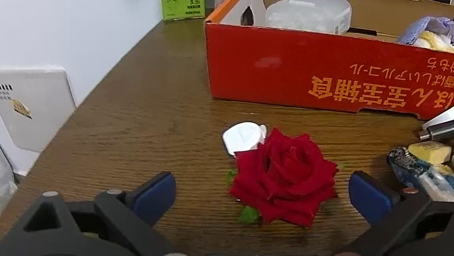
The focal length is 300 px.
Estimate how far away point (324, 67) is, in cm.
22.8
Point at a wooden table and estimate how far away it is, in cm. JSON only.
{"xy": [139, 94], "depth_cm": 27.3}
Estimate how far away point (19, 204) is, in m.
0.148
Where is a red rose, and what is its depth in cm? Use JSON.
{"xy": [284, 179], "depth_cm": 15.1}
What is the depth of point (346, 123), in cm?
23.9
